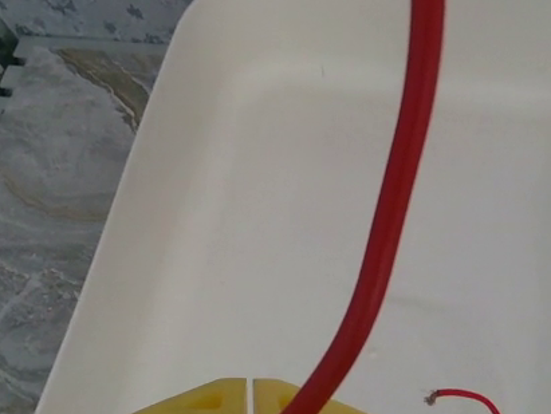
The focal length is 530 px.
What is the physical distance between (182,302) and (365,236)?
108mm

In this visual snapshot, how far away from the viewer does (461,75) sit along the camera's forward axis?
0.311m

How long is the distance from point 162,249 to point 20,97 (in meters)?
0.182

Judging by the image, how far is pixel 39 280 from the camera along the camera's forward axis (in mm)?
313

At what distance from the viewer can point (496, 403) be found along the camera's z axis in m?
0.255

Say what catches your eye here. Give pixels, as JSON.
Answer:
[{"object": "red cable", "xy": [397, 185]}]

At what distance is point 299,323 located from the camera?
11.12 inches

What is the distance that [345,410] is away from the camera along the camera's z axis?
7.8cm

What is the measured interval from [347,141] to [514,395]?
16.2 centimetres

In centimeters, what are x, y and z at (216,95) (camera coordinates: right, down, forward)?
(-3.6, -6.8, 32.1)

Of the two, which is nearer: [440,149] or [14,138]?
[440,149]

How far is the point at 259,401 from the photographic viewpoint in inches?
3.14

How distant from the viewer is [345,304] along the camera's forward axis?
283 millimetres

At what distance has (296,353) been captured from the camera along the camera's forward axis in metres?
0.277

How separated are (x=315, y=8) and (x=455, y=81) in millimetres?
92

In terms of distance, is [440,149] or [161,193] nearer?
[161,193]

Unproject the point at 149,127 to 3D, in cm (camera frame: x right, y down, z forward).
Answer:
(-6.1, -3.8, 25.2)
